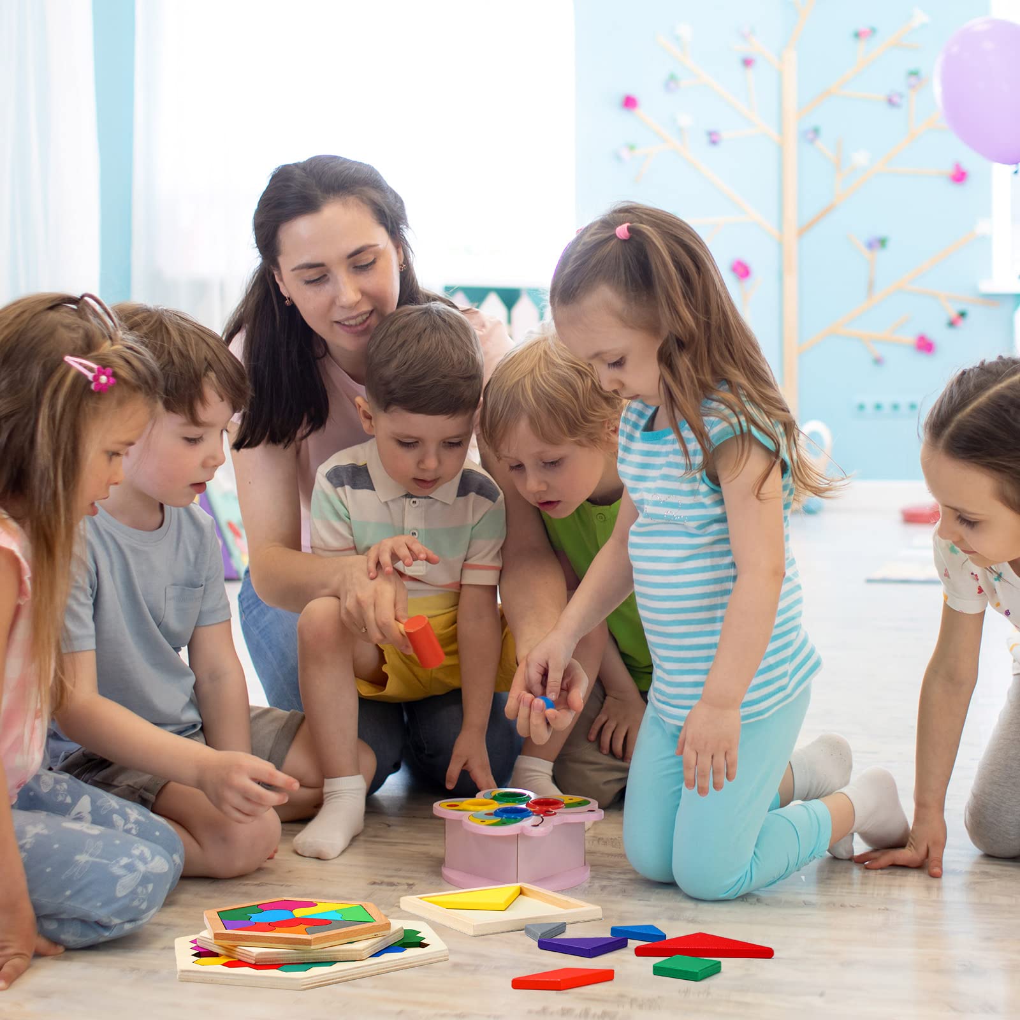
(1) What's the overall length of the yellow wooden shape located at (477, 899) (m)? Roughly is fine. Use a full sentence.
Solution: At full length, the yellow wooden shape located at (477, 899) measures close to 0.1 m.
(2) Estimate the distance that separates the yellow wooden shape located at (477, 899) and the white sock located at (875, 812). (in m) Roughly is fine. Use a full sentence.
Solution: In the real scene, the yellow wooden shape located at (477, 899) and the white sock located at (875, 812) are separated by 0.5 m, point to point.
(3) I'm wondering how far the girl in striped shirt located at (701, 571) is from the purple wooden triangle located at (584, 946). (in m) Roughly is fine. Use a full sentence.
Solution: The distance of the purple wooden triangle located at (584, 946) from the girl in striped shirt located at (701, 571) is about 0.5 m.
(4) How wide is the girl in striped shirt located at (701, 571) from the gripper's point of view (m)? Roughly is fine. Use a full sentence.
Solution: The breadth of the girl in striped shirt located at (701, 571) is about 0.3 m.
(5) How big is the purple wooden triangle located at (584, 946) along its longest side (m)? Roughly is fine. Use a full sentence.
Solution: The longest visible dimension of the purple wooden triangle located at (584, 946) is 0.1 m.
(6) Determine whether the white sock located at (875, 812) is narrower than 0.026 m. True or false?
Solution: False.
